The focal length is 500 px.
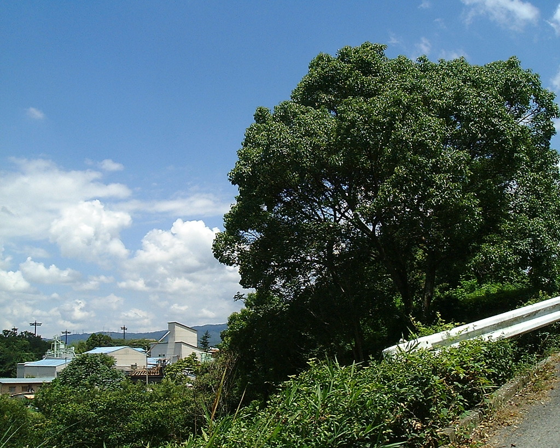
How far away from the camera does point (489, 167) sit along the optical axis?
12.6 meters

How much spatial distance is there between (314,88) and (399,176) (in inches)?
194

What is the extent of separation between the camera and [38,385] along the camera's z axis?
56438mm

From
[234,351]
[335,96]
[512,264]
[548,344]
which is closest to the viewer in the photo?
[548,344]

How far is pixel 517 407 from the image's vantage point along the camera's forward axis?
441 centimetres

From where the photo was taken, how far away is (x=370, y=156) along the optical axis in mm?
11781

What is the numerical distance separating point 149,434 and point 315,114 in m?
15.5

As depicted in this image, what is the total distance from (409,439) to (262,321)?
13263 millimetres

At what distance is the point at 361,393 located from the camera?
11.5 feet

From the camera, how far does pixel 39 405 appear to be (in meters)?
24.2

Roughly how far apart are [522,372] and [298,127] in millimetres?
8510

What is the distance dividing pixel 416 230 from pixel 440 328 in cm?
689

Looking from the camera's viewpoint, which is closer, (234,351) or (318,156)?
(318,156)

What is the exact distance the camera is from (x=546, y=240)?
1137 cm

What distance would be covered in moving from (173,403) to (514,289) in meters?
15.1

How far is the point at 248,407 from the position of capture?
18.3ft

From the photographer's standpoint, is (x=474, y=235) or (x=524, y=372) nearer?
(x=524, y=372)

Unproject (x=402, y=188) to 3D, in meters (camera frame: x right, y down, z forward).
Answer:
(2.65, -0.75, 10.73)

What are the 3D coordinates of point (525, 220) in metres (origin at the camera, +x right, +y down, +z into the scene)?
(5.74, -0.09, 11.62)

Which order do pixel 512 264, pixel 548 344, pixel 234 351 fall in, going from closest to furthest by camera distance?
pixel 548 344 < pixel 512 264 < pixel 234 351

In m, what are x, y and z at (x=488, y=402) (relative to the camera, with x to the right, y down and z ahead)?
(1.76, 1.51, 4.21)

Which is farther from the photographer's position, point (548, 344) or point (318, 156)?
point (318, 156)

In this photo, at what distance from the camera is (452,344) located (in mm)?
4605
